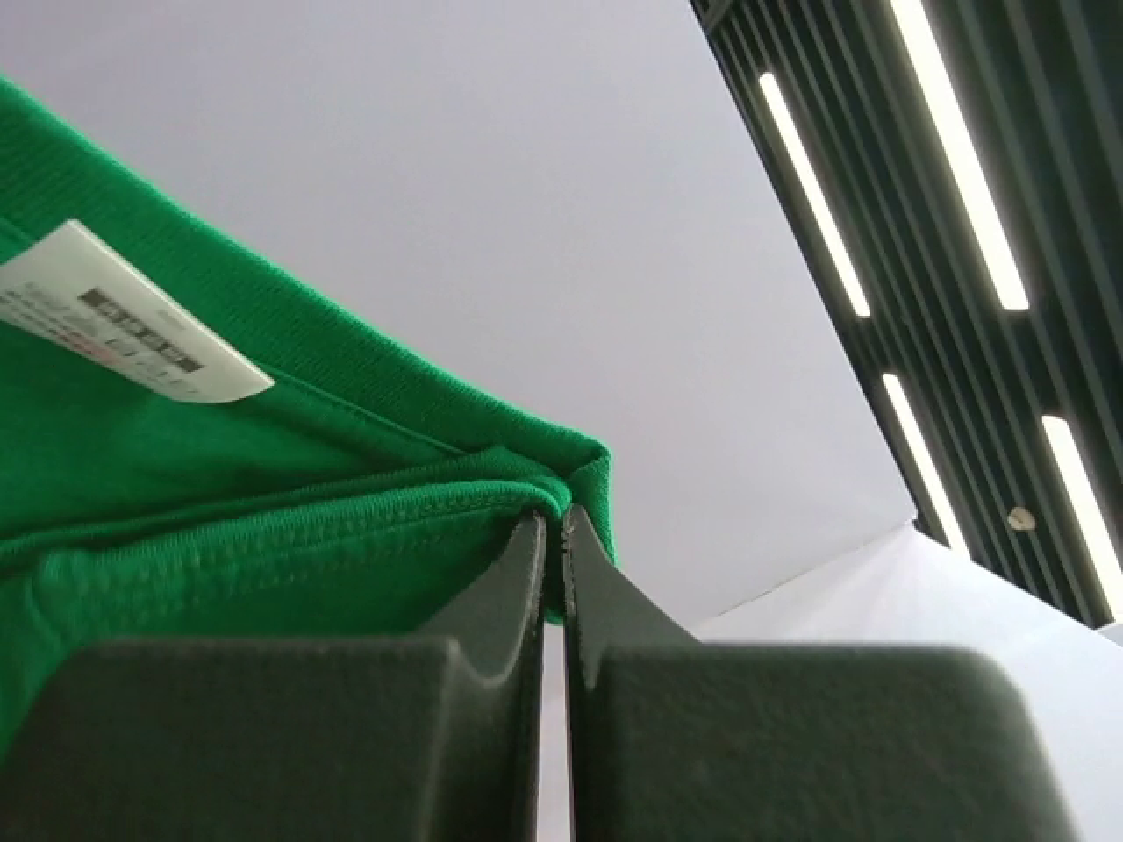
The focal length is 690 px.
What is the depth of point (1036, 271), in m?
2.524
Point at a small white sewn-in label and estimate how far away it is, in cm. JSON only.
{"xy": [72, 290], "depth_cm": 11.2}
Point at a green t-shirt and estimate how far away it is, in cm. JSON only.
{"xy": [337, 539], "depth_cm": 13.4}
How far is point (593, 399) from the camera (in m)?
0.698
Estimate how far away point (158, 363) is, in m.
0.127
